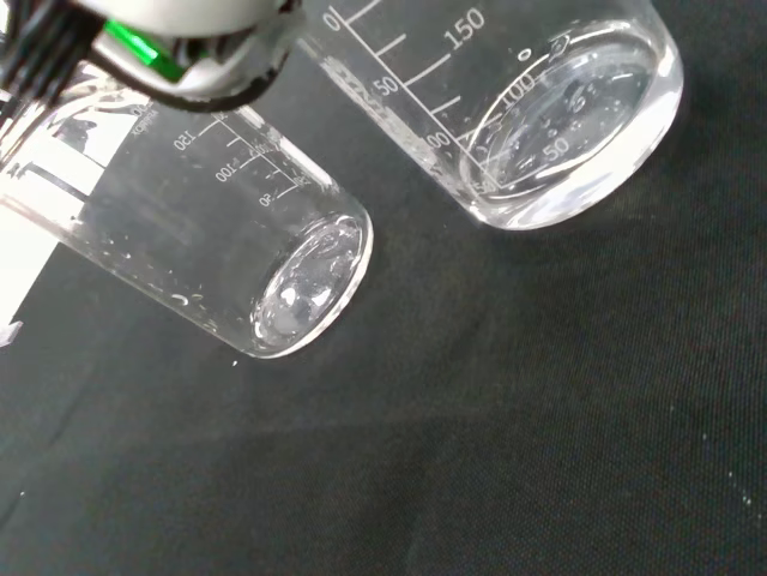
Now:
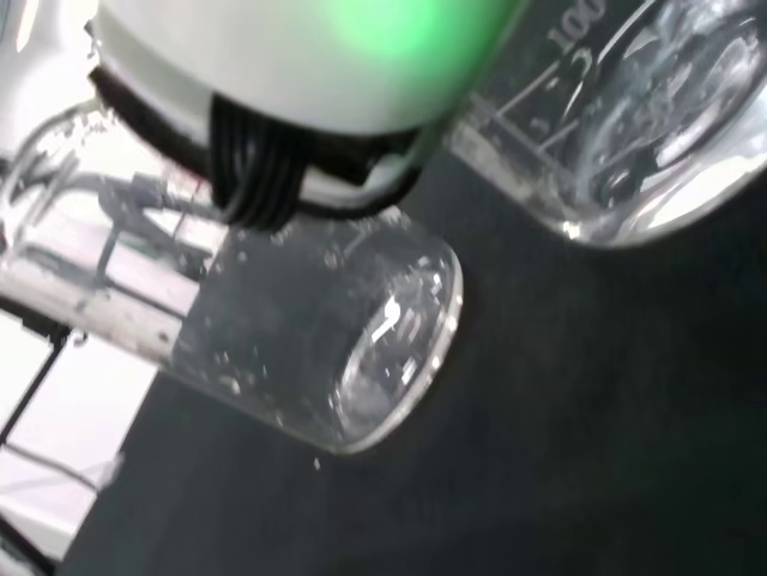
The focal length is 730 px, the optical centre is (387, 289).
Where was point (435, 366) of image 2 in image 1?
[343, 304]
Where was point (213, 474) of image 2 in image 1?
[127, 355]
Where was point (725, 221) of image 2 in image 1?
[558, 246]
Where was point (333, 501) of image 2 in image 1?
[247, 393]
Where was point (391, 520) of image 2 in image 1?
[296, 413]
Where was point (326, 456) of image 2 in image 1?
[244, 357]
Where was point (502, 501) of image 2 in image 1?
[382, 410]
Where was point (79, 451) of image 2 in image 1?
out of view
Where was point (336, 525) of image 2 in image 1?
[249, 412]
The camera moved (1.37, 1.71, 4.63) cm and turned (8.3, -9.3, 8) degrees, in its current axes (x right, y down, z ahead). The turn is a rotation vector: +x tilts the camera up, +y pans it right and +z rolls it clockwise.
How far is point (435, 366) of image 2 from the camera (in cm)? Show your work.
In image 1: (343, 304)
Lens distortion: small
Without the rotation = (343, 304) rotated by (-8.3, 9.3, -8) degrees = (472, 409)
Parallax in y = 409 − 366 = 43 px
Pixels from centre = 409 − 289 = 120 px
Depth = (focal length × move down − pixels from centre × move ahead) ÷ parallax = (730 × 1.71 − 120 × 4.63) ÷ 43 = (1248.3 − 555.6) ÷ 43 = 692.7 ÷ 43 = 16.1 cm
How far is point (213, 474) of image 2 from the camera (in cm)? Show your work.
In image 1: (127, 355)
Lens distortion: small
Without the rotation = (127, 355) rotated by (-8.3, 9.3, -8) degrees = (268, 486)
Parallax in x = 268 − 213 = 55 px
Pixels from centre = 268 − 387 = -119 px
Depth = (focal length × move right − pixels from centre × move ahead) ÷ parallax = (730 × 1.37 − (-119) × 4.63) ÷ 55 = (1000.1 − (-550.97)) ÷ 55 = 1551.07 ÷ 55 = 28.2 cm
